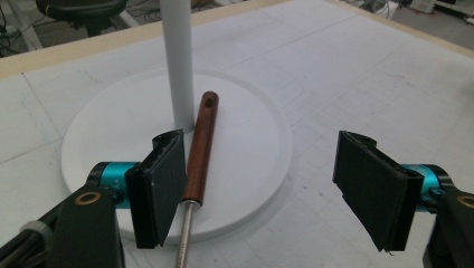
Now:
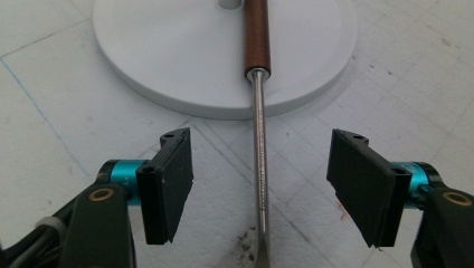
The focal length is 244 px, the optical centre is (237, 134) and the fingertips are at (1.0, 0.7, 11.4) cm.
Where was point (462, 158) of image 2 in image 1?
out of view
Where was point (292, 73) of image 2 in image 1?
[226, 198]
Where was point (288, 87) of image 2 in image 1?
[222, 213]
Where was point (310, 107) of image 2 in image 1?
[241, 231]
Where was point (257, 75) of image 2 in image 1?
[189, 206]
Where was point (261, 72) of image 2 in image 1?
[192, 203]
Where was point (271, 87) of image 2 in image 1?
[204, 214]
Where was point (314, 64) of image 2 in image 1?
[248, 189]
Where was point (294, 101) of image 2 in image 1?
[225, 227]
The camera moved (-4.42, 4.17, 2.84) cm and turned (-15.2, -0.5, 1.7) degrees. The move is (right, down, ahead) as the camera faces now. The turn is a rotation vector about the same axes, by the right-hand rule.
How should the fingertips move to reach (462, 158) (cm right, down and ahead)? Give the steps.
Same point in image 1: out of view, so can't triangulate
Estimated depth ≈ 15.8 cm
Right of the camera ≈ 14.8 cm
Down from the camera ≈ 1.6 cm
From the fingertips = (right, down, depth) − fingertips = (14.8, 1.6, 15.8) − (1.0, 0.7, 11.4) = (13.8, 0.9, 4.4) cm
Between the fingers? no
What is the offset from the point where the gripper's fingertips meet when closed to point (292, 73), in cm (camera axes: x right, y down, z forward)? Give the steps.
Same point in image 1: (226, 198)
Lens distortion: small
Without the rotation = (226, 198) rotated by (15.2, 0.5, -1.7) degrees = (229, 132)
Parallax in x = 229 − 292 = -63 px
Pixels from centre = 229 − 237 = -8 px
Depth = (focal length × move right − pixels from centre × move ahead) ÷ parallax = (244 × (-4.42) − (-8) × 2.84) ÷ (-63) = (-1078.48 − (-22.72)) ÷ (-63) = -1055.76 ÷ (-63) = 16.8 cm
Right of the camera = (x − centre x) × depth ÷ focal length = (292 − 237) × 16.8 ÷ 244 = 3.8 cm
Down from the camera = (y − centre y) × depth ÷ focal length = (73 − 134) × 16.8 ÷ 244 = -4.2 cm
From the fingertips = (right, down, depth) − fingertips = (3.8, -4.2, 16.8) − (1.0, 0.7, 11.4) = (2.8, -4.9, 5.4) cm
Between the fingers? no
